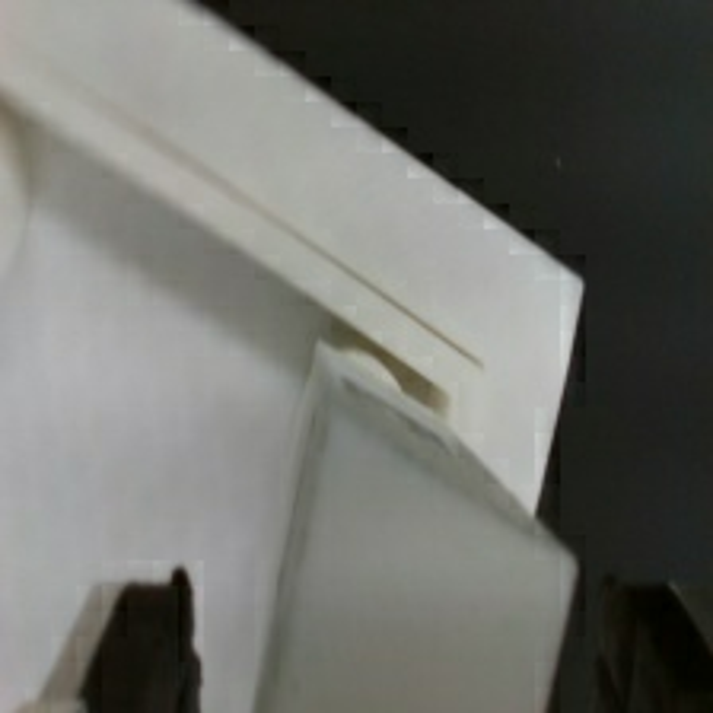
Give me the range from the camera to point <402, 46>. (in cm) 15.0
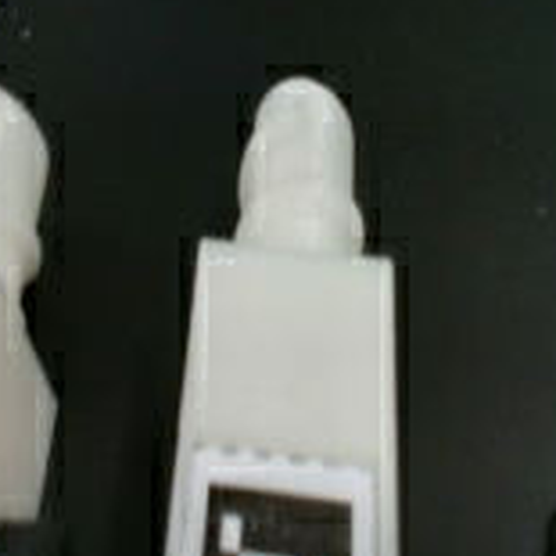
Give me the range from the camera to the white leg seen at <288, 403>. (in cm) 8.3
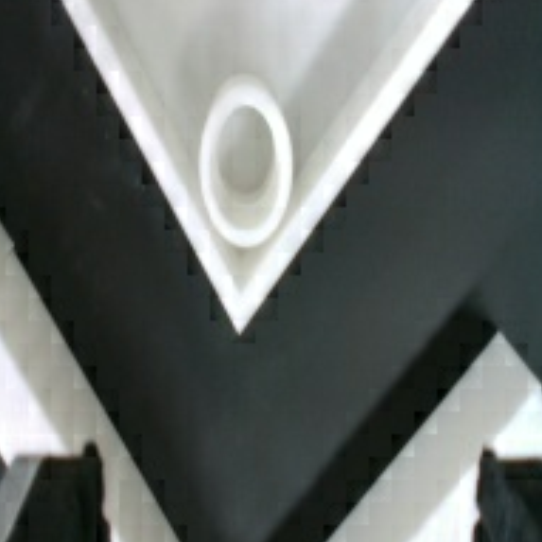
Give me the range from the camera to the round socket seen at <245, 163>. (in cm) 18.3
